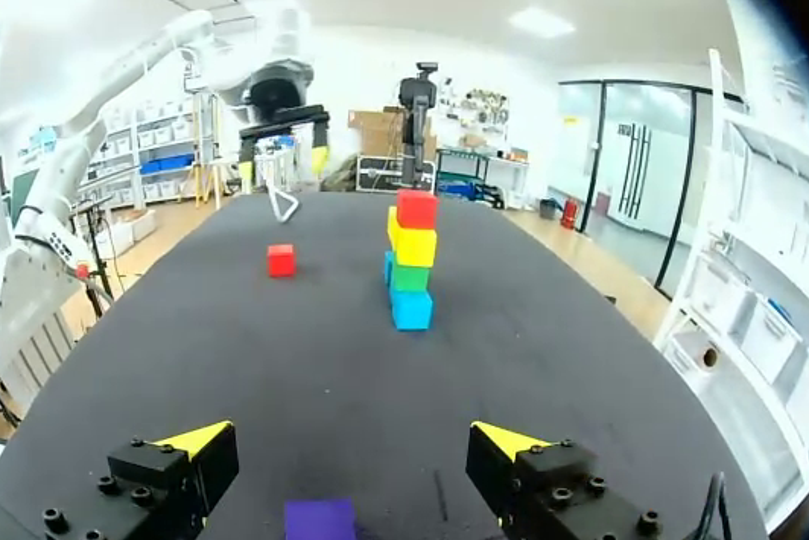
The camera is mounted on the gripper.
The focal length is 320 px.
Query: If the arm drove the camera straight at either of the small purple cube at [321, 539] or the red cube at [417, 204] at the same speed, which would leave more time to stop before impact?
Result: the red cube
Query: Scanning the photo from top to bottom, do you reach the small purple cube at [321, 539] after the green cube at [406, 279]?
Result: yes
